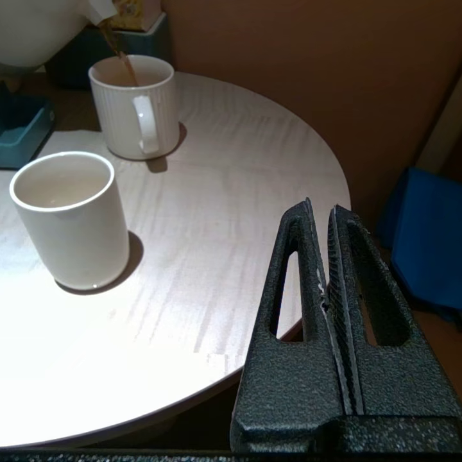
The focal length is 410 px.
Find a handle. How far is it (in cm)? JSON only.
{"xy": [150, 146], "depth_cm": 47.4}
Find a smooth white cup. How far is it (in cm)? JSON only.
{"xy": [64, 193], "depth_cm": 34.8}
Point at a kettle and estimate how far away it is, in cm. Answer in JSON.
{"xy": [4, 36], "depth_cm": 41.4}
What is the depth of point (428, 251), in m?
0.74
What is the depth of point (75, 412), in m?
0.29
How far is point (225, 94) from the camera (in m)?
0.67
